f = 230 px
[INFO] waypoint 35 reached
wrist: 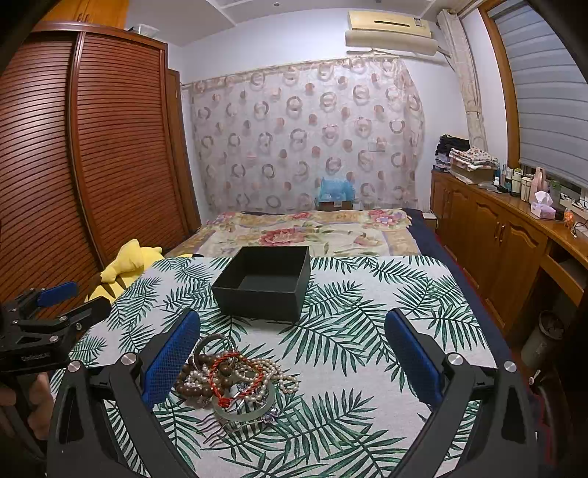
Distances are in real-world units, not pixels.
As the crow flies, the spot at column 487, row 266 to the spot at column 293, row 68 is 2.28 meters.
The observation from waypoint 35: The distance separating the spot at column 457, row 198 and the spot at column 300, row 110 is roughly 1.59 meters.
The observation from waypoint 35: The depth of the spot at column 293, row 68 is 1.64 meters.
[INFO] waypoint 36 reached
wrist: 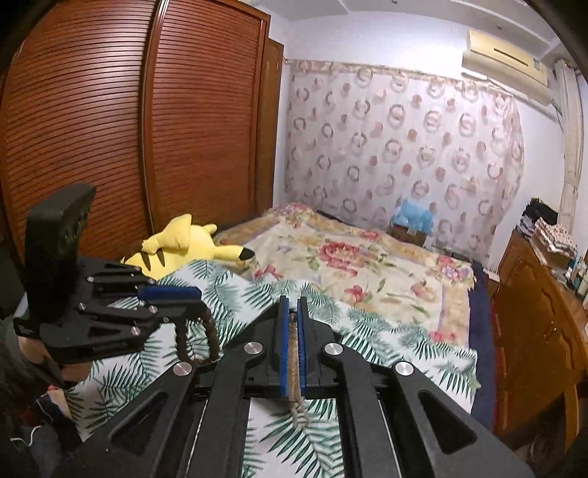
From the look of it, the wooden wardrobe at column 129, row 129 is 0.66 meters from the camera.
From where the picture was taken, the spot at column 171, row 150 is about 0.86 meters away.
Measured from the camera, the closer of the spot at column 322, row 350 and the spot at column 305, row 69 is the spot at column 322, row 350.
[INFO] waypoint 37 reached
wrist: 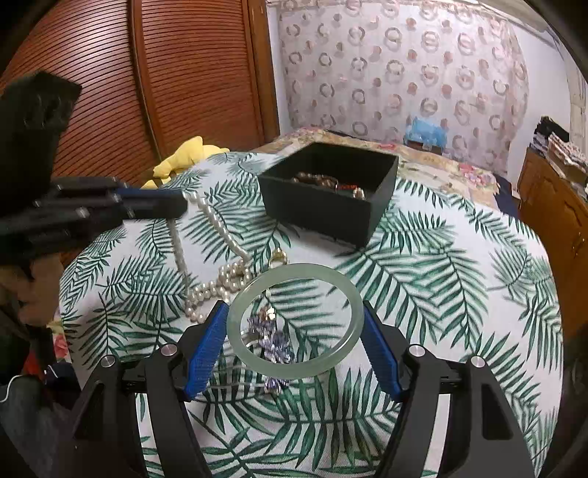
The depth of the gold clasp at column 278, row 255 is 0.22 meters.
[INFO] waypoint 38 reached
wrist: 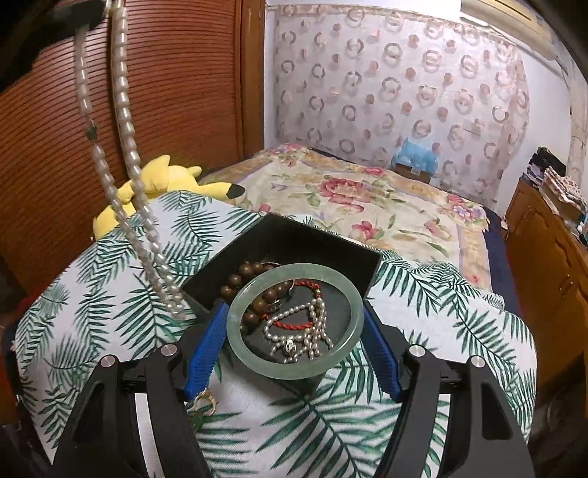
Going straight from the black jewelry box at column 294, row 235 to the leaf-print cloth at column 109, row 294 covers 0.25 meters.
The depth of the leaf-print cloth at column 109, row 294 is 0.22 meters.
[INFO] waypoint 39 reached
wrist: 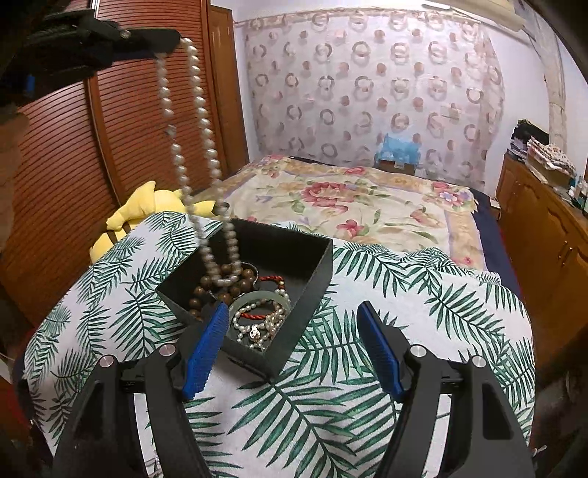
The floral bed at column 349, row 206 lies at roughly 0.95 meters from the camera.
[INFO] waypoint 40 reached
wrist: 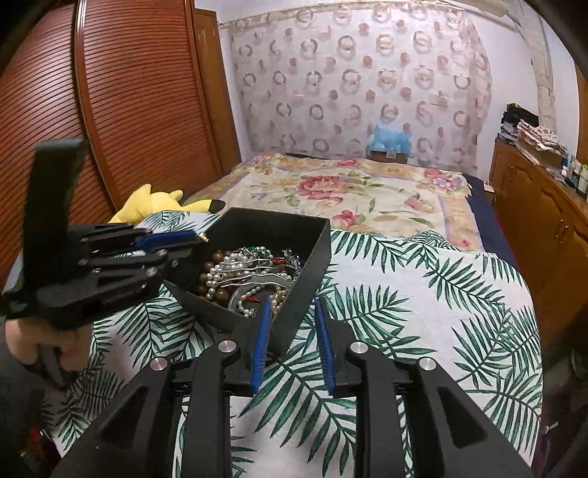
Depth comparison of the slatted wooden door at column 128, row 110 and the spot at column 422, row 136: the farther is the spot at column 422, row 136.
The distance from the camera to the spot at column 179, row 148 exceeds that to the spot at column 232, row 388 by 0.95 meters.
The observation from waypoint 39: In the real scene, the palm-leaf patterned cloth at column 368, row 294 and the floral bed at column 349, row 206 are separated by 0.77 meters, point to point.
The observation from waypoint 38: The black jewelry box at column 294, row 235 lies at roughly 0.24 meters from the camera.
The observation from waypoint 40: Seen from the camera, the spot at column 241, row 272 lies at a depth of 0.23 meters.
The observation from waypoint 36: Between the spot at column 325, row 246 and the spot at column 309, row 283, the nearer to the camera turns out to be the spot at column 309, row 283.
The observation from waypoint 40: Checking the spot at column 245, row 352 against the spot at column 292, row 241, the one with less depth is the spot at column 245, row 352.
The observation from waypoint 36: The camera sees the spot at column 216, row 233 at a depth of 1.12 meters.
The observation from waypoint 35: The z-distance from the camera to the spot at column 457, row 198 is 1.42 meters.
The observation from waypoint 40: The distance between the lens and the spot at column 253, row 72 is 1.65 meters.
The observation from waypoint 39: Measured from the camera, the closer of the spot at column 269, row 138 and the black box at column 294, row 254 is the black box at column 294, row 254.
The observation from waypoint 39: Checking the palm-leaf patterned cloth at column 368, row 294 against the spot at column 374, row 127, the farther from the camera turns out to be the spot at column 374, row 127.
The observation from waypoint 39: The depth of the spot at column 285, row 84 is 1.68 meters.
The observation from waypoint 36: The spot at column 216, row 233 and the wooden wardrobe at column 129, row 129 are 0.68 meters apart.
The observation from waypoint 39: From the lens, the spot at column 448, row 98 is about 1.16 meters away.
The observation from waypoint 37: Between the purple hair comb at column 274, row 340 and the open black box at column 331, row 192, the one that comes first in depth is the purple hair comb.
